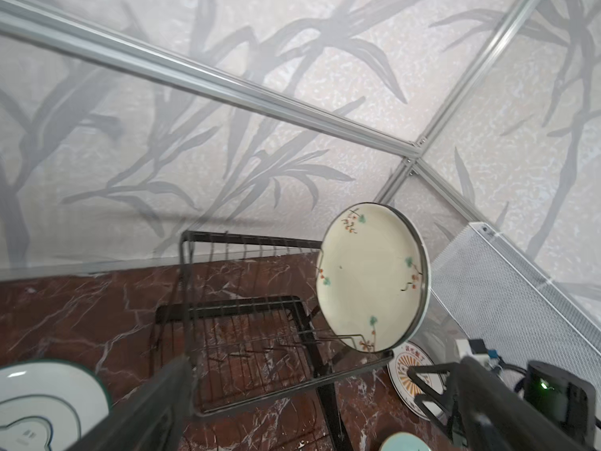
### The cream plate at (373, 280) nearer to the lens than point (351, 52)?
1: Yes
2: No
1: Yes

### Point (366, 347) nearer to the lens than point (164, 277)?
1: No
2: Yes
2: Yes

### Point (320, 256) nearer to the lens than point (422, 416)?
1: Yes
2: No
1: Yes

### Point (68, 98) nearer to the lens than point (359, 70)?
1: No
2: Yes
2: Yes

